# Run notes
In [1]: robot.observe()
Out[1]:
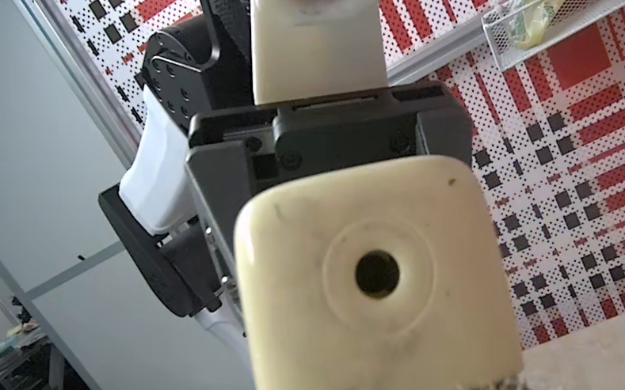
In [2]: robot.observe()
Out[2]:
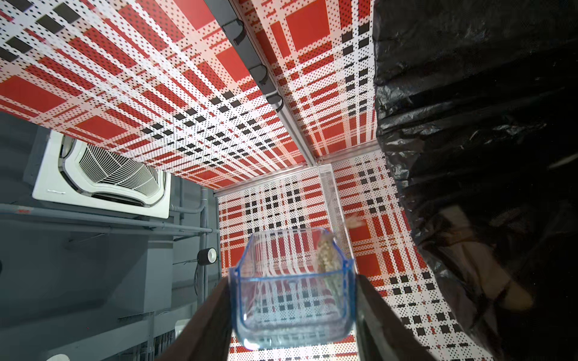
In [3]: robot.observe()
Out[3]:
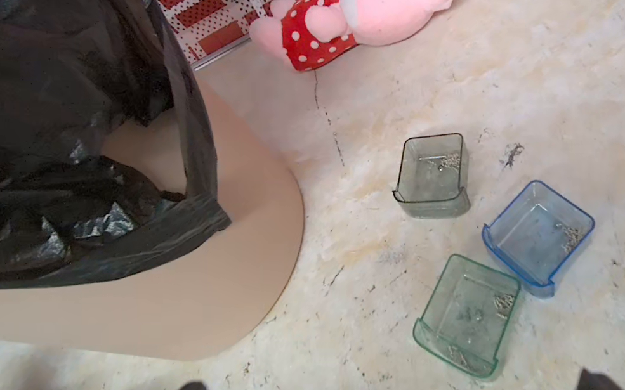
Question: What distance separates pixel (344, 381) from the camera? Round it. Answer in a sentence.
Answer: Pixel (344, 381) is at a depth of 0.32 m.

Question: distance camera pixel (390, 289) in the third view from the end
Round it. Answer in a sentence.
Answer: The z-distance from the camera to pixel (390, 289) in the third view from the end is 0.10 m.

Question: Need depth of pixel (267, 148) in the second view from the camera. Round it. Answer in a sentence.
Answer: Pixel (267, 148) in the second view appears at a camera distance of 0.72 m.

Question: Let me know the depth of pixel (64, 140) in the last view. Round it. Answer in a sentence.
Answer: Relative to the camera, pixel (64, 140) in the last view sits at a depth of 0.20 m.

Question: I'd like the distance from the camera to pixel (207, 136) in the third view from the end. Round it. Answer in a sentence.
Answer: Pixel (207, 136) in the third view from the end appears at a camera distance of 0.21 m.

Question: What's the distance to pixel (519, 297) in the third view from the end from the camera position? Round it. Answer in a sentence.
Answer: The image puts pixel (519, 297) in the third view from the end at a depth of 0.77 m.

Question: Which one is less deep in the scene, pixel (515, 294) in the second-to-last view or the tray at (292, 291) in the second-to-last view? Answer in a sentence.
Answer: Of pixel (515, 294) in the second-to-last view and the tray at (292, 291) in the second-to-last view, the camera is closer to the tray at (292, 291) in the second-to-last view.

